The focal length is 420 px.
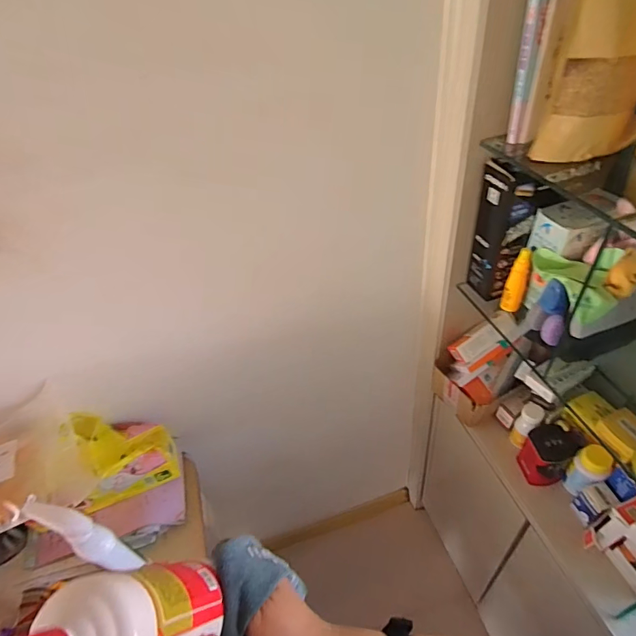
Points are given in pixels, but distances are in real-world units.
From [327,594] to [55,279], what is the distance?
1629 mm

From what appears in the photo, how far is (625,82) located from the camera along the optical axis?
52.0 cm

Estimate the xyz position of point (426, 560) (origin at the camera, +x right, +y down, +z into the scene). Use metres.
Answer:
(0.463, 1.026, 1.681)

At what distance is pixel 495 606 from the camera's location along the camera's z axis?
3.226 ft

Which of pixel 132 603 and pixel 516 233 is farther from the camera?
pixel 516 233

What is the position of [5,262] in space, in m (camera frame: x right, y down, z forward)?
(-0.446, -0.076, 0.637)

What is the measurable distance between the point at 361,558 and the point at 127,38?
1.855 metres

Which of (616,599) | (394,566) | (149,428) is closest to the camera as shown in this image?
(616,599)

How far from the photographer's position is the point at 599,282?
60.4 cm

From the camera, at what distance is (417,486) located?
1.350m

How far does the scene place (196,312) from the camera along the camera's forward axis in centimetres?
93.5

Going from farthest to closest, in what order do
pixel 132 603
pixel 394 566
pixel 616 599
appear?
pixel 394 566 > pixel 616 599 > pixel 132 603

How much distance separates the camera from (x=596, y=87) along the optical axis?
519 millimetres

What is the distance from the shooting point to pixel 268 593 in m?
0.345

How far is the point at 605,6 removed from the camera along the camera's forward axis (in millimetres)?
472

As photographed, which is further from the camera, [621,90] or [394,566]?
[394,566]

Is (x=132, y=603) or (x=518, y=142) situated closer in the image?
(x=132, y=603)

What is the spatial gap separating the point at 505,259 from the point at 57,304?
756 mm

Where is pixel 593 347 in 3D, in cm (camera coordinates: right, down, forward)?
(47.4, 5.2, 69.4)

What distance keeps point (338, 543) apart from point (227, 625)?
1.607m

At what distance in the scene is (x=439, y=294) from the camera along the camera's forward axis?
838mm

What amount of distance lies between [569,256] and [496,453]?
438 millimetres

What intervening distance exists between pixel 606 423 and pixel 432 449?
0.524m
